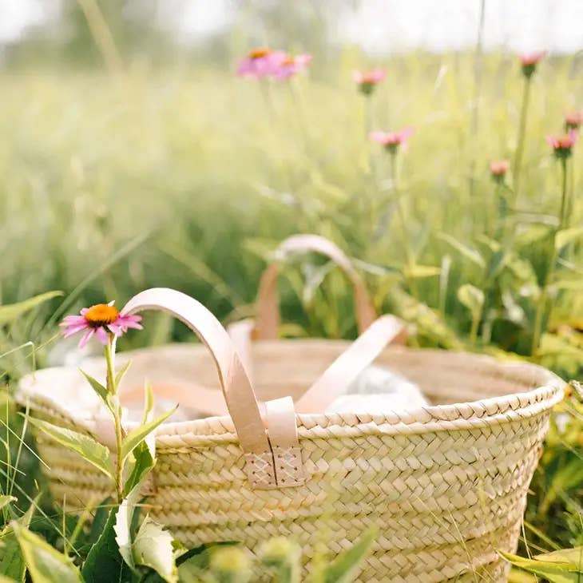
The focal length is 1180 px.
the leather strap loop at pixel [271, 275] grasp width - 11.2cm.
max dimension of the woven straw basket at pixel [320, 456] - 42.5cm.
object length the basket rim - 43.9cm.
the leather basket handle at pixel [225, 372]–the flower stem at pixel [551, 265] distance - 39.5cm.
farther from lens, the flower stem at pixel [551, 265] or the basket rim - The flower stem.
